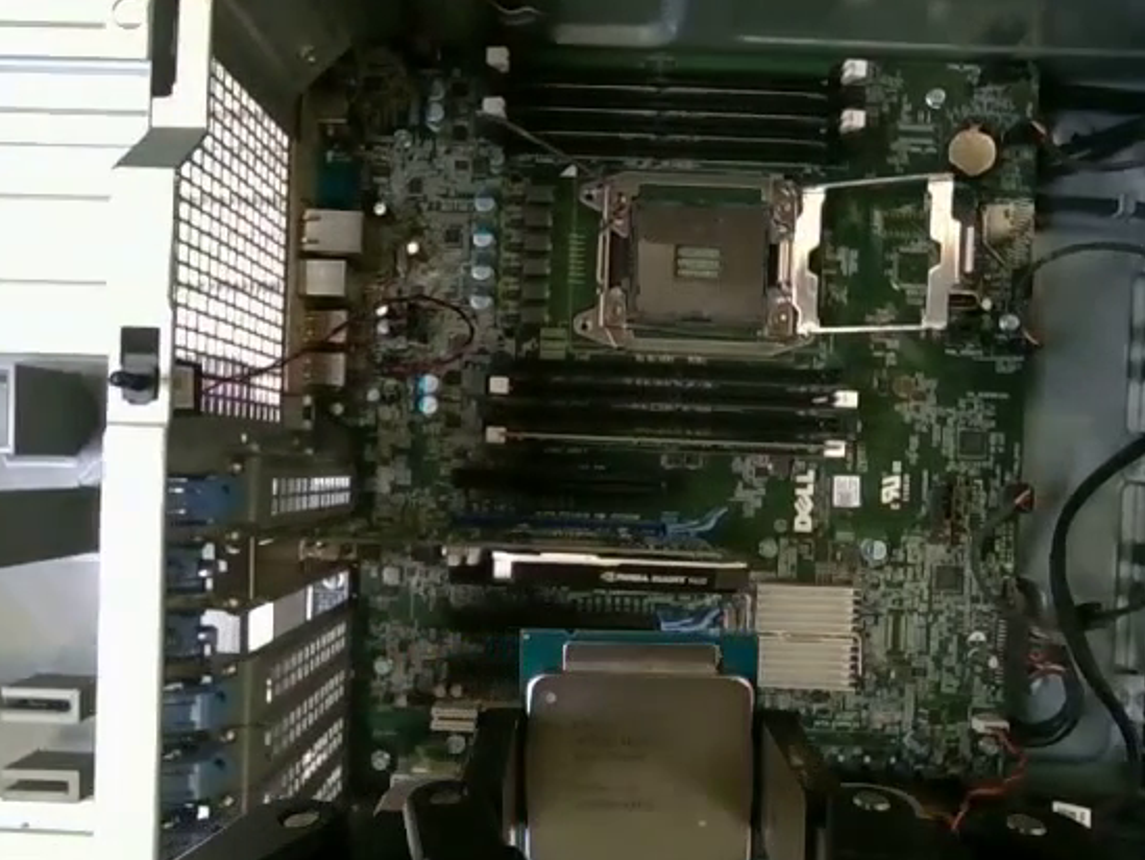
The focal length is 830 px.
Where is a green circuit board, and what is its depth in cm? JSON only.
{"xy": [872, 518], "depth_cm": 35.6}
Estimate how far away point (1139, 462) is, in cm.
36.6
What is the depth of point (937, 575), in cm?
35.6
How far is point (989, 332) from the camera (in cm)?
35.3
